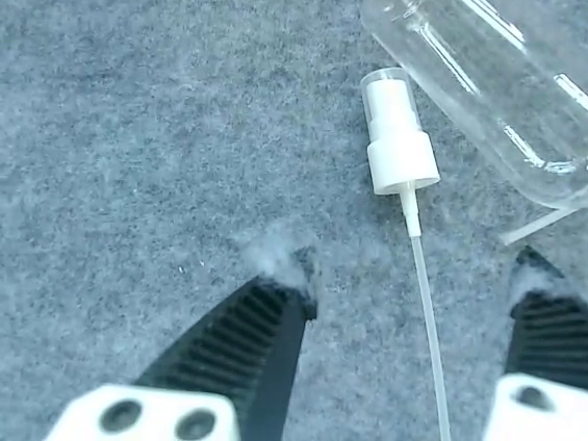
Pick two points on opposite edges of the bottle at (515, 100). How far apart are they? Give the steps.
Physical size ≈ 5.0 cm
Edges: (472, 141), (571, 47)
Size in the image = √((571 − 472)² + (141 − 47)²) = 137 px
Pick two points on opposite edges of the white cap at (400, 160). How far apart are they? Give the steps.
Physical size ≈ 6.1 cm
Edges: (376, 70), (420, 233)
Size in the image = √((420 − 376)² + (233 − 70)²) = 169 px
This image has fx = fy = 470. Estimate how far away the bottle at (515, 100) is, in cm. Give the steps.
Distance = focal length × physical size / size in the image = 470 × 5.0 / 137 = 17.2 cm
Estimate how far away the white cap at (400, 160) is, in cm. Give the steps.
Distance = focal length × physical size / size in the image = 470 × 6.1 / 169 = 17.0 cm
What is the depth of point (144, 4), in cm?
20.0
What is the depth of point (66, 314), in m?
0.18
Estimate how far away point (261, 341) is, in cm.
9.7
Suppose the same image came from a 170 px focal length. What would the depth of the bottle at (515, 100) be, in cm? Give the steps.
Distance = focal length × physical size / size in the image = 170 × 5.0 / 137 = 6.2 cm
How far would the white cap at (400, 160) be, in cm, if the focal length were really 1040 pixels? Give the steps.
Distance = focal length × physical size / size in the image = 1040 × 6.1 / 169 = 37.5 cm
